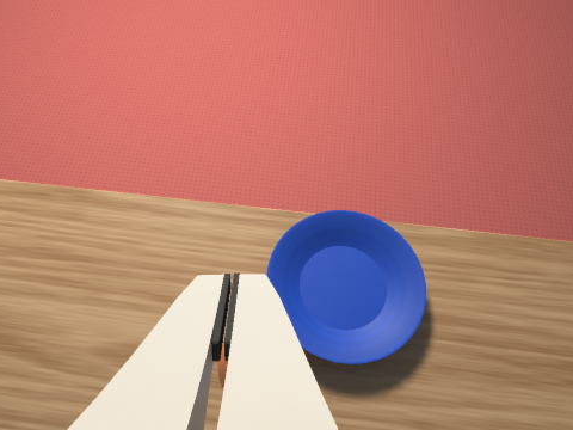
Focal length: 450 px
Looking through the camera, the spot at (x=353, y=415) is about 457mm away.
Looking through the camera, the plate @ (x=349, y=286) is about 512mm away.
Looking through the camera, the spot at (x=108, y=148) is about 1705mm away.
